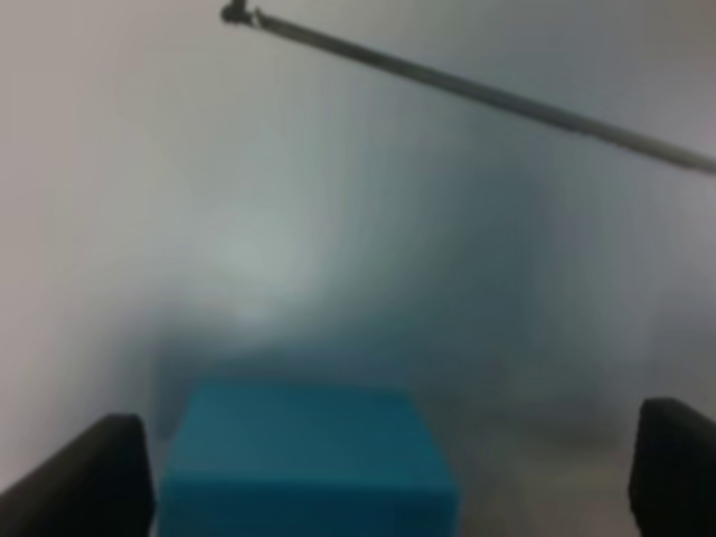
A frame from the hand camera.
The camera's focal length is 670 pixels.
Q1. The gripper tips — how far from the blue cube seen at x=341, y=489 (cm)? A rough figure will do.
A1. 2 cm

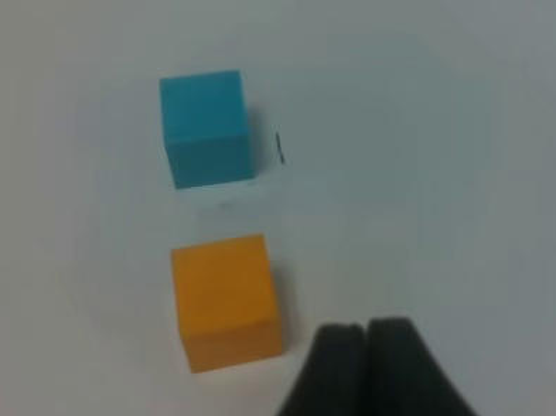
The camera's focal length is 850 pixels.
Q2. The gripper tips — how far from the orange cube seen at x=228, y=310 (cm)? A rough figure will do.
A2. 23 cm

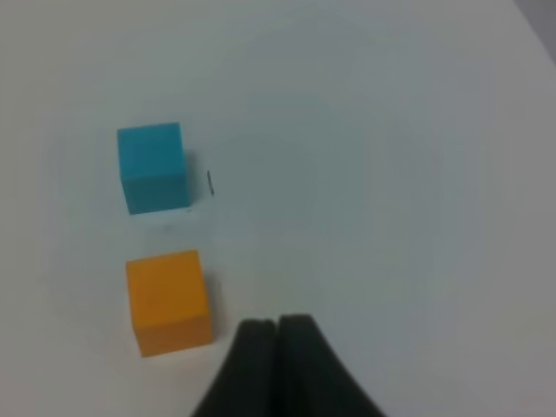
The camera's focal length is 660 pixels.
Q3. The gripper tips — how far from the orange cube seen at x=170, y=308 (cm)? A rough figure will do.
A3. 23 cm

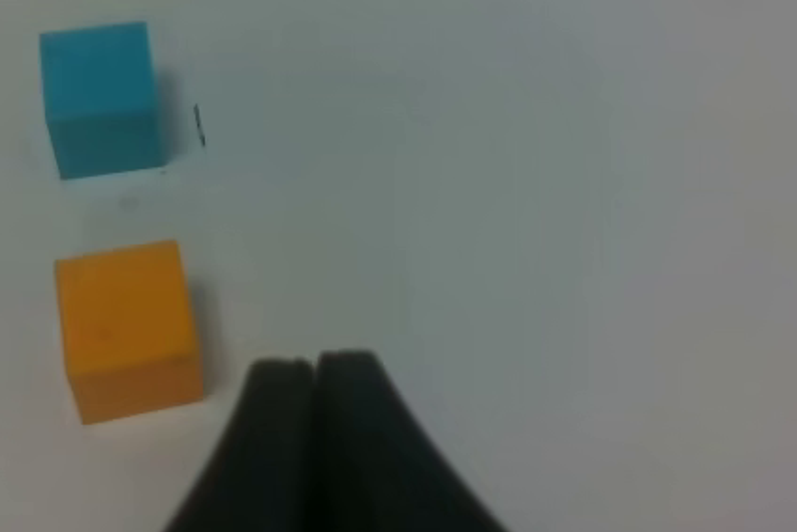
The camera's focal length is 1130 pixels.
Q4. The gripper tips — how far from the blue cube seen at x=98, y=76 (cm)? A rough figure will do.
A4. 30 cm

